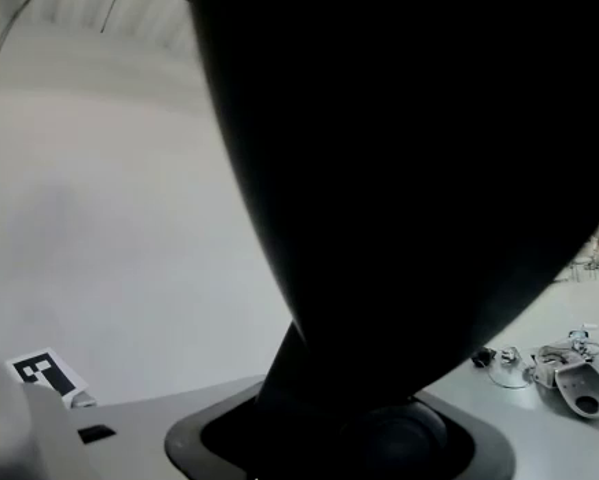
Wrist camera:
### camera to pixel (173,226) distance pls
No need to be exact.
~90 cm

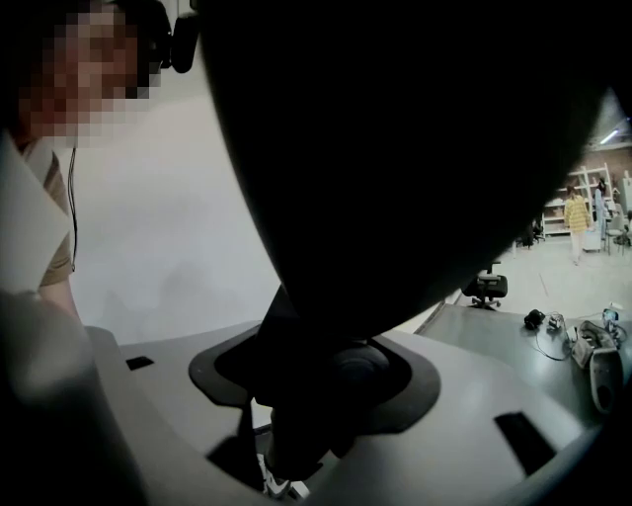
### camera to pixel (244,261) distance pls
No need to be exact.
~64 cm

